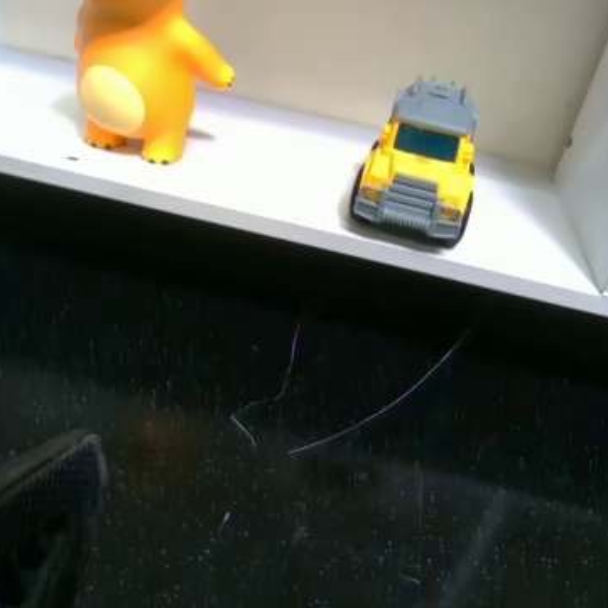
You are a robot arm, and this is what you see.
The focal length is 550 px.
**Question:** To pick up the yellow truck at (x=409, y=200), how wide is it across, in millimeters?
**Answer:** 52

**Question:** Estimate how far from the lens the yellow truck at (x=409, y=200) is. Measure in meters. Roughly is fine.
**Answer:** 0.27

